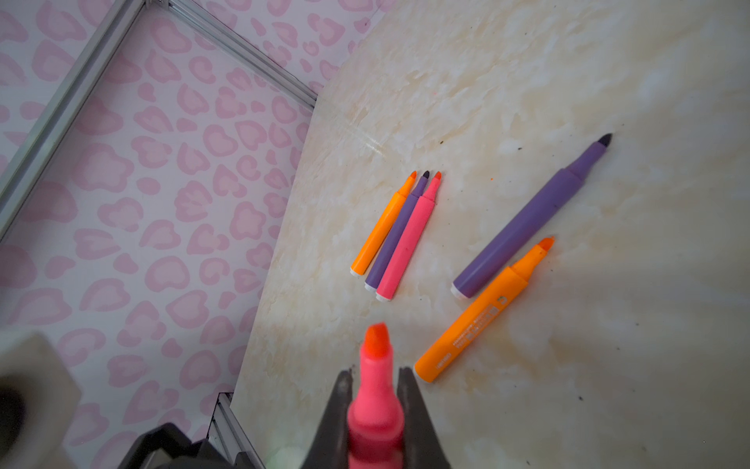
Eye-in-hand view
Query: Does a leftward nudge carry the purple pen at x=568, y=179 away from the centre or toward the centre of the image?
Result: Toward the centre.
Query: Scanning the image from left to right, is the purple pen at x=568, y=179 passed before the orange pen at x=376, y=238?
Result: No.
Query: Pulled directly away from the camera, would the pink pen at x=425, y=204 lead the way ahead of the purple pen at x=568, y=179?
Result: Yes.
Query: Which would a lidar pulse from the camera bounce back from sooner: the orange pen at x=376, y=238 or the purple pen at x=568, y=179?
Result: The purple pen.
